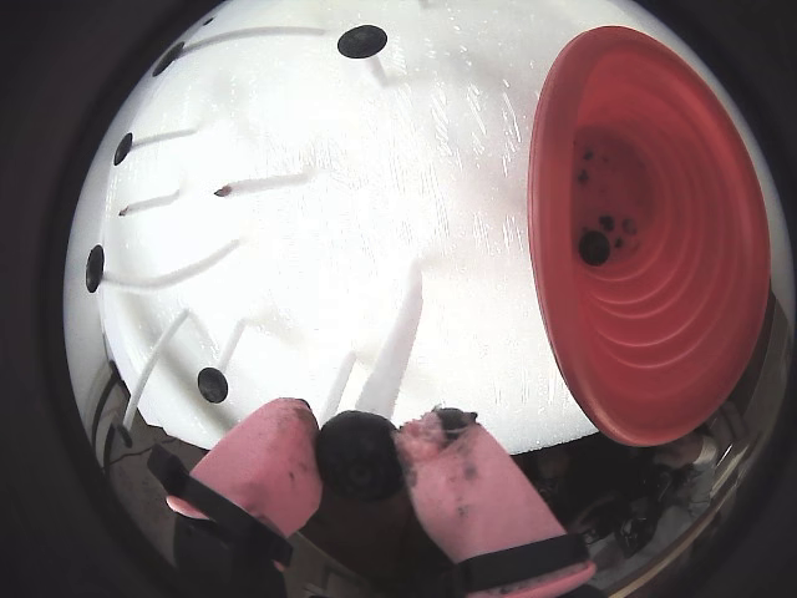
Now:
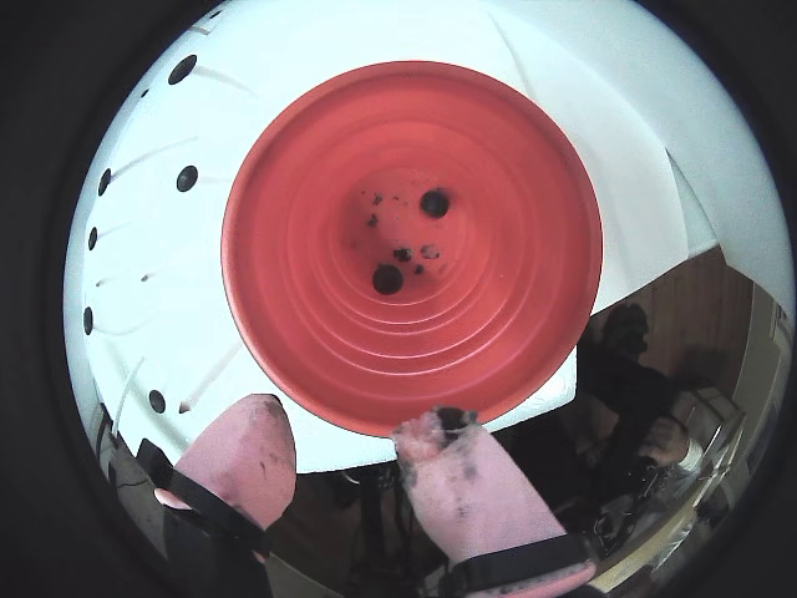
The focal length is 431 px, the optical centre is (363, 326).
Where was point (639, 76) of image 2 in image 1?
out of view
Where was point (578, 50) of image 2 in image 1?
out of view
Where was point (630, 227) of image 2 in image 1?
out of view
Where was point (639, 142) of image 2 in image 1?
out of view
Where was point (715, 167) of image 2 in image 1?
out of view
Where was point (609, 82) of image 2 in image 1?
out of view
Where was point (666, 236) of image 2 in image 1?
out of view
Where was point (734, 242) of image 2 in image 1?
out of view
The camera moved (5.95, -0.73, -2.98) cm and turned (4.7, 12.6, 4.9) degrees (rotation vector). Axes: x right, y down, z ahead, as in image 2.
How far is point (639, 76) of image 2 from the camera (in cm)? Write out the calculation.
Match in image 1: out of view, so can't triangulate
Estimated depth: about 14.3 cm
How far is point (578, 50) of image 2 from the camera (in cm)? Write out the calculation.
Match in image 1: out of view, so can't triangulate
Estimated depth: about 14.3 cm
